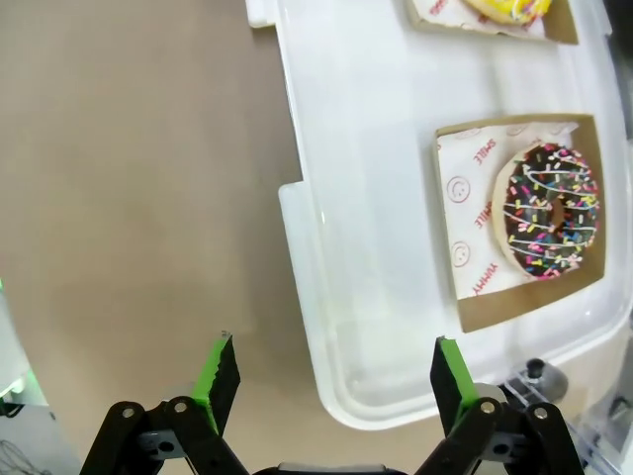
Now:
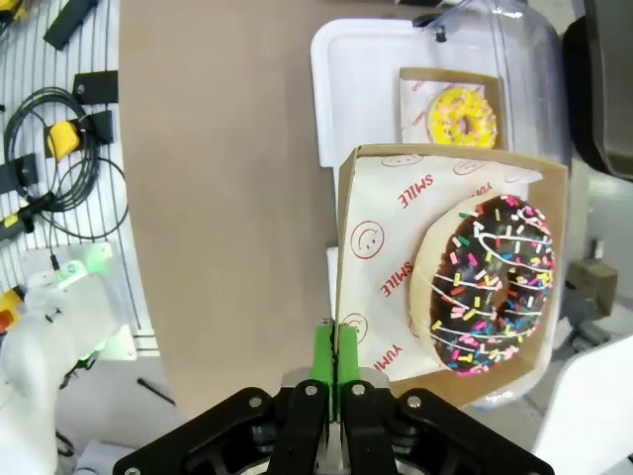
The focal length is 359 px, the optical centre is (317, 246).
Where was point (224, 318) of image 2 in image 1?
[117, 345]
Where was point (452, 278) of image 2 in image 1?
moved
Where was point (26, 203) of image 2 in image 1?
out of view
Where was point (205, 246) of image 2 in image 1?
[71, 216]
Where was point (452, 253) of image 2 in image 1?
moved
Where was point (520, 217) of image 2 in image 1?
moved
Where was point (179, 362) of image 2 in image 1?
[75, 417]
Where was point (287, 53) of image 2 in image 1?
out of view
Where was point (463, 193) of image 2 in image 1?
moved
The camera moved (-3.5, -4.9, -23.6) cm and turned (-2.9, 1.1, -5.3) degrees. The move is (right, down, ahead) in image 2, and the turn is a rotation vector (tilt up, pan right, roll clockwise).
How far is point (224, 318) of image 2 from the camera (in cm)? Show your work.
In image 1: (117, 345)
Lens distortion: too large to triangulate
Depth ≈ 47.3 cm
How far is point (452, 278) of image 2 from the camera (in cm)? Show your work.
In image 1: it moved, so can't triangulate
Depth ≈ 14.8 cm
